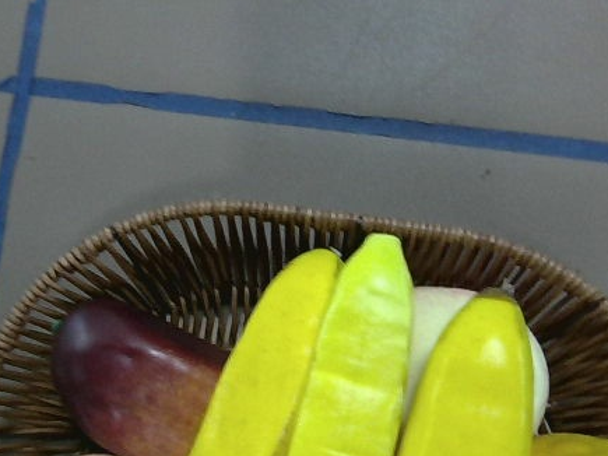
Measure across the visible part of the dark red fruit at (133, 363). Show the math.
True size ≈ 5.9 cm
Edge pixels: (100, 446), (153, 316)
Size in pixels = √((153 − 100)² + (446 − 316)²) = 140 px
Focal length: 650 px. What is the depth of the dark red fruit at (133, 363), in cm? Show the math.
Depth = focal length × true size / size in pixels = 650 × 5.9 / 140 = 27.4 cm
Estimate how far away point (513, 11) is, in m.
0.321
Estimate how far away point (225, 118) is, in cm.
32.9
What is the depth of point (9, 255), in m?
0.335
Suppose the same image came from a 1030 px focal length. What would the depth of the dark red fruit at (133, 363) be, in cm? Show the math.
Depth = focal length × true size / size in pixels = 1030 × 5.9 / 140 = 43.4 cm
